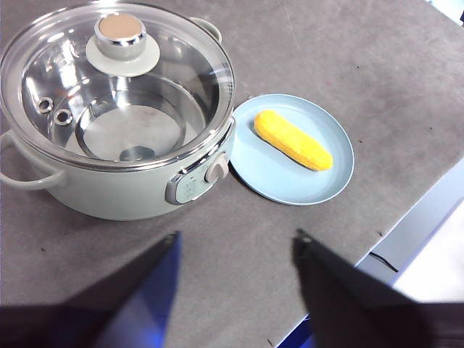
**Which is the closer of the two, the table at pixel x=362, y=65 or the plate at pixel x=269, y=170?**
The plate

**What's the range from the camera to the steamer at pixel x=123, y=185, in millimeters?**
320 millimeters

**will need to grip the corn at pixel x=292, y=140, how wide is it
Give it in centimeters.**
4.6 centimeters

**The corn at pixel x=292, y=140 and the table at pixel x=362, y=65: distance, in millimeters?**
280 millimeters

